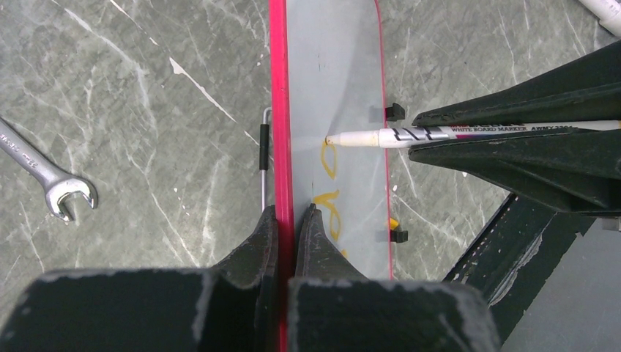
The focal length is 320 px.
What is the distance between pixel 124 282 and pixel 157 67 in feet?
1.220

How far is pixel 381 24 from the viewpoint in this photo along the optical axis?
0.410 meters

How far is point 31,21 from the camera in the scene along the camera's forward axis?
0.323 meters

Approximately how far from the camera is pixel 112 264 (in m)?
0.329

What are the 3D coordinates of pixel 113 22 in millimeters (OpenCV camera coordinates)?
(-213, -169, 339)

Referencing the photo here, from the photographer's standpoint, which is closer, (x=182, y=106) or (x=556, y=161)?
(x=556, y=161)

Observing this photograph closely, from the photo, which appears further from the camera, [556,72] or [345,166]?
[345,166]

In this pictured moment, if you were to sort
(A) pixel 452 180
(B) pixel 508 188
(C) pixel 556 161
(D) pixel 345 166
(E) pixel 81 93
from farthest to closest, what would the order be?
1. (A) pixel 452 180
2. (E) pixel 81 93
3. (D) pixel 345 166
4. (B) pixel 508 188
5. (C) pixel 556 161

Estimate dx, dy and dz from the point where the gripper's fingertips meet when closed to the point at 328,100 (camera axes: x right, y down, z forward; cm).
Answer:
(1.7, -6.1, 2.9)

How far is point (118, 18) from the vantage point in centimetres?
34.0

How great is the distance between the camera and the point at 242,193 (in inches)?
14.23

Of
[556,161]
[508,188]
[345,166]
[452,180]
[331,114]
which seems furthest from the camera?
[452,180]

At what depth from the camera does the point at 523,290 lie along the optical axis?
437 millimetres

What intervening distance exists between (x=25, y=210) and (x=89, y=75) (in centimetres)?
15.1

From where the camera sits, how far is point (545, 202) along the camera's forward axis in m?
0.148

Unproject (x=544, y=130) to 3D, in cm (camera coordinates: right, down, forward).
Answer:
(9.3, -1.9, 12.3)

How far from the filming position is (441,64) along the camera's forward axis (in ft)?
1.405

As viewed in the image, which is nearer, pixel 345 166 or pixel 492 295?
pixel 345 166

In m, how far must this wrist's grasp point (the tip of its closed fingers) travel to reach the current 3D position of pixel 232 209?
0.225

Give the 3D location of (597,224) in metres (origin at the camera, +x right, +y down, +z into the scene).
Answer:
(0.434, 0.069, 0.472)

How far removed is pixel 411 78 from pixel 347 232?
293 mm

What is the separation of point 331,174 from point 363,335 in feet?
0.489

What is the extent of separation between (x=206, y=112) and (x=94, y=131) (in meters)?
0.116

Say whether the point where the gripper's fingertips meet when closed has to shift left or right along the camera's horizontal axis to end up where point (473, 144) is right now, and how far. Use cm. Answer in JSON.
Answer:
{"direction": "right", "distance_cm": 7.4}

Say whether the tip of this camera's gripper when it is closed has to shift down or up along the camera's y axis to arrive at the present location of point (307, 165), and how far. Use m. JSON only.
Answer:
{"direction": "up", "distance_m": 0.023}

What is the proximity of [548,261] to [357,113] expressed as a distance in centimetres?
40.5

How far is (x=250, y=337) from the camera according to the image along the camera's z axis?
2.11 inches
